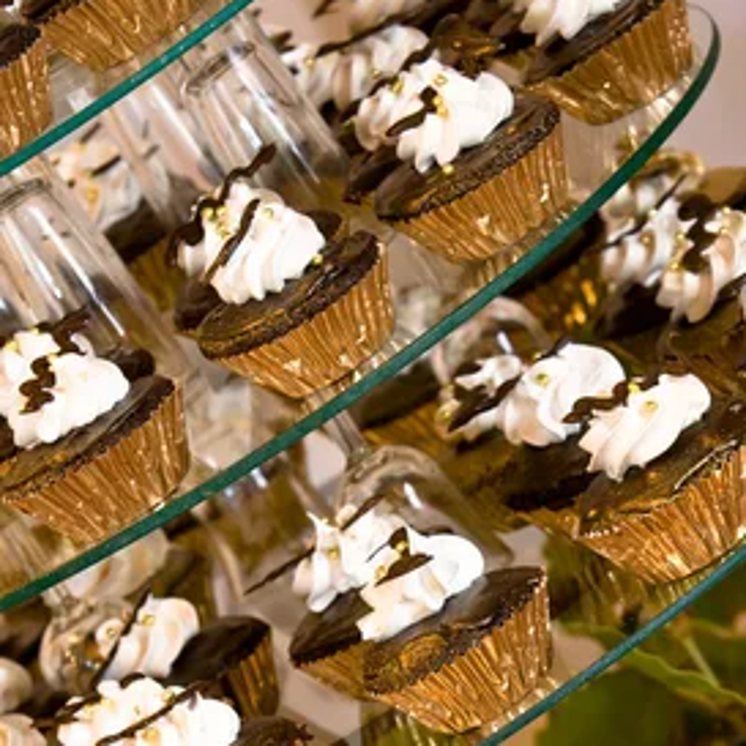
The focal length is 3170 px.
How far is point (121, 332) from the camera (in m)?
0.839
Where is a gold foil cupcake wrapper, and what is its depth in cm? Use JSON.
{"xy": [463, 673], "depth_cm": 78.0}
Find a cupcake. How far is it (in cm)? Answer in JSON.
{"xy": [419, 621], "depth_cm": 78.9}
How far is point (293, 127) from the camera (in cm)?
85.9
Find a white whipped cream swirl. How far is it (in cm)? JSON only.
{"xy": [258, 250], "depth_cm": 78.6}
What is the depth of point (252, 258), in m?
0.786
